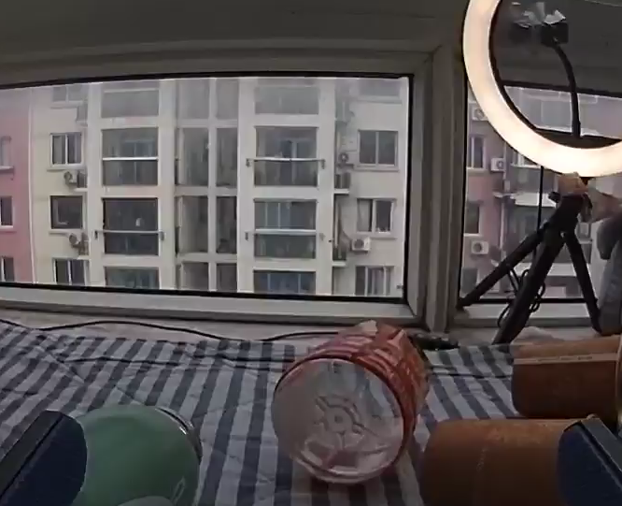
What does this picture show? It shows a few colourful containers lying on a striped cloth beside a window that looks out on apartment buildings.
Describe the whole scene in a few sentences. Several rounded containers, including a green one, a red one with a clear end and some orange-brown ones, lie on a striped cloth in front of a window. A lit ring light and a black tripod stand on the right. Apartment buildings can be seen outside through the glass.
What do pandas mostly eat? Pandas mostly eat bamboo.
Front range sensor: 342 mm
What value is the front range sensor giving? The front range sensor reads 342 mm.
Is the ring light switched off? No, the ring light is glowing.
Please tell me whether the green bottle at pixel (134, 488) or the spot at (395, 426) is farther from the camera. spot at (395, 426)
